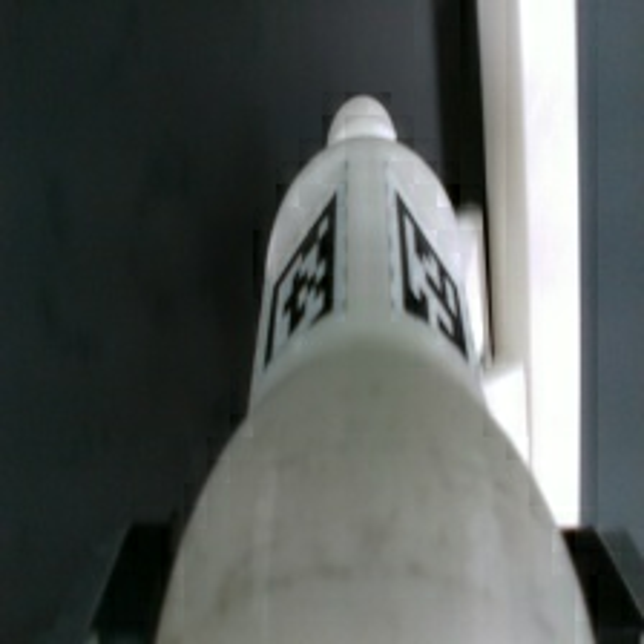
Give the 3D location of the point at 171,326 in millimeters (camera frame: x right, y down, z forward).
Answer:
(-64, 2, 186)

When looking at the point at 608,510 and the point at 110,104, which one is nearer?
the point at 110,104

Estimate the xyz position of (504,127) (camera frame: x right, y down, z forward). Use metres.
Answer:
(0.067, -0.040, 0.172)

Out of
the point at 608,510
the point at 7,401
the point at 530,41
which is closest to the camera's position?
the point at 530,41

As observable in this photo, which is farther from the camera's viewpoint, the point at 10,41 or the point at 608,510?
the point at 608,510

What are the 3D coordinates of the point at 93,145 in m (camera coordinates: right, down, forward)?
(-0.087, -0.036, 0.171)

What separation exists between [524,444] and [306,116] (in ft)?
0.371

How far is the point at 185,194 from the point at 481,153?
12.1 centimetres

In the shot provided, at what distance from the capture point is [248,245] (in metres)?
0.184

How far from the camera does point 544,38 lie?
0.509 ft

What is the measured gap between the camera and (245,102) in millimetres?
175

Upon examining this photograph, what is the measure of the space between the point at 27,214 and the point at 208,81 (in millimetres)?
74

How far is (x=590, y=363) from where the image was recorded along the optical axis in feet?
0.702

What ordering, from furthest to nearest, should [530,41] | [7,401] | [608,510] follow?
[608,510], [7,401], [530,41]

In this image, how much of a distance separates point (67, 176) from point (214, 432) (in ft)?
0.261

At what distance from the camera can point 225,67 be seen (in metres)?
0.172

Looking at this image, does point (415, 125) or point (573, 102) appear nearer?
point (573, 102)

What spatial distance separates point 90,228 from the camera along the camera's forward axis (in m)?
0.176

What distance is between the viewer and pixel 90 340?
183mm

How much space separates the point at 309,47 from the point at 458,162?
0.220 feet

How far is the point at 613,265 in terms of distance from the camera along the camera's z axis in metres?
0.207

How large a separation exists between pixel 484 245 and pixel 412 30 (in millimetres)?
57

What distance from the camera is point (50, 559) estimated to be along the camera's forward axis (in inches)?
7.75
